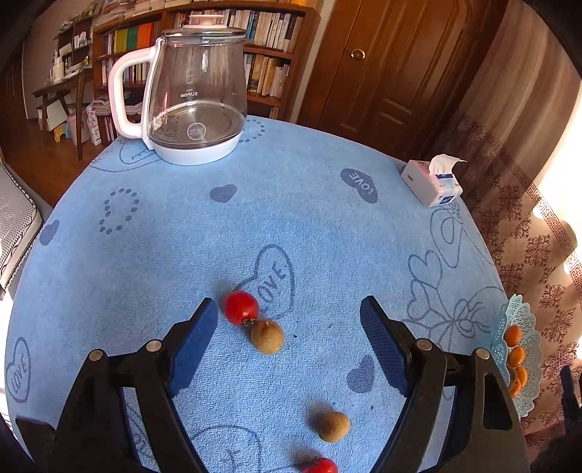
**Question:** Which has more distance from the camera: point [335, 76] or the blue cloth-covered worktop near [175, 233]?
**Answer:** point [335, 76]

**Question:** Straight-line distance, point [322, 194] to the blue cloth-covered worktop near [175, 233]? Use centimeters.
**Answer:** roughly 19.6 cm

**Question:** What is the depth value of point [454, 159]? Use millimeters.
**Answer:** roughly 341 mm

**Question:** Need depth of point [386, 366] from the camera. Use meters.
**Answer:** roughly 0.077 m

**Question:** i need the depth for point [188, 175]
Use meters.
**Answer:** roughly 0.260 m

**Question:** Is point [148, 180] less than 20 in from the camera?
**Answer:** yep

